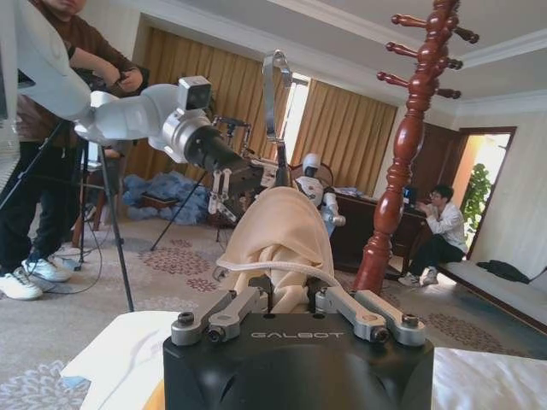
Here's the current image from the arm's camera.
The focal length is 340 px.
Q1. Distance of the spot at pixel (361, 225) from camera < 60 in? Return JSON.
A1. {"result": false}

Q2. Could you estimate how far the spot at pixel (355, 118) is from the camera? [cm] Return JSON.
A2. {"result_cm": 550.4}

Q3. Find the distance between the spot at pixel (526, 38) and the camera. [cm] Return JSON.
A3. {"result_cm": 303.0}

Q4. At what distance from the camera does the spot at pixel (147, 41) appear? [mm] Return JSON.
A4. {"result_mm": 4466}

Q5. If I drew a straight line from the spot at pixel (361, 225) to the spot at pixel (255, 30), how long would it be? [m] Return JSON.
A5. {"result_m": 2.765}

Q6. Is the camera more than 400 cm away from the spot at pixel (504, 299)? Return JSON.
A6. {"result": false}

